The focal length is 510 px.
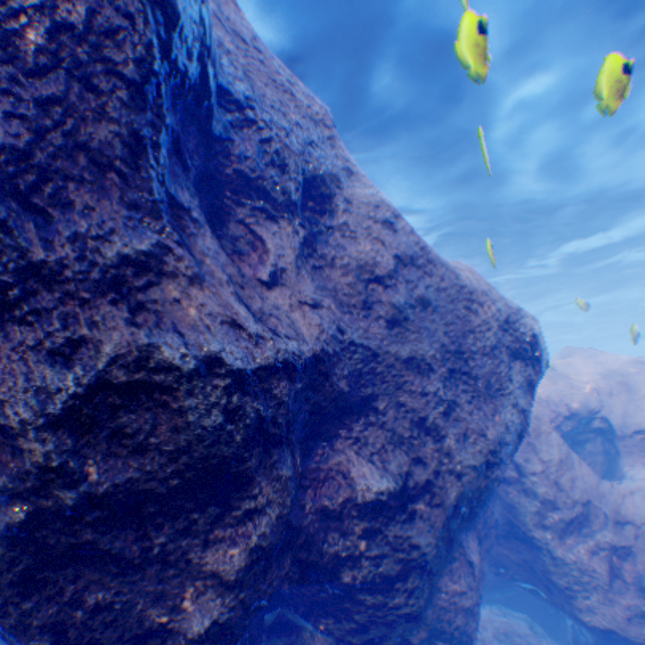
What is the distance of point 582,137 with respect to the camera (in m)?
15.2

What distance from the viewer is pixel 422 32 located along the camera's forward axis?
10.6 m

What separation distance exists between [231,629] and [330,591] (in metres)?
1.59

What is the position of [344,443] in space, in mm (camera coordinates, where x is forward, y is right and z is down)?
(5074, 215, 1245)

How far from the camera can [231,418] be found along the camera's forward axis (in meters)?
3.50

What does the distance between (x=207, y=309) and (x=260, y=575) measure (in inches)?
91.0

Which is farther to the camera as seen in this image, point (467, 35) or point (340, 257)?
point (340, 257)

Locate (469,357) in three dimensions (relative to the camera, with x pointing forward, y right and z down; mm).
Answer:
(6272, 1742, 459)

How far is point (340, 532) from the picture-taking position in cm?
477

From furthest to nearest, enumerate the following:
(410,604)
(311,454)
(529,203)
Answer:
(529,203) > (410,604) > (311,454)

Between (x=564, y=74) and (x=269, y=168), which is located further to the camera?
(x=564, y=74)

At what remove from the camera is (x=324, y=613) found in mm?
5437

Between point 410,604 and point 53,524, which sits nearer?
point 53,524

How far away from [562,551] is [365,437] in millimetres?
5174

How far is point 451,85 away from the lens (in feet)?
39.9

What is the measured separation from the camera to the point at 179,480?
11.2ft

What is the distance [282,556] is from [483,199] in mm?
15984

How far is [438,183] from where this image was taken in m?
16.5

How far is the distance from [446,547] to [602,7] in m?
10.4

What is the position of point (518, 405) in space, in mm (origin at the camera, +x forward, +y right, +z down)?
(6672, 2503, 1105)

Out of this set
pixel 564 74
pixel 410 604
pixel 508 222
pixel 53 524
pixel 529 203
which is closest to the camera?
pixel 53 524

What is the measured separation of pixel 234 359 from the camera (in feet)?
11.9

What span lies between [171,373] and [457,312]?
13.4ft
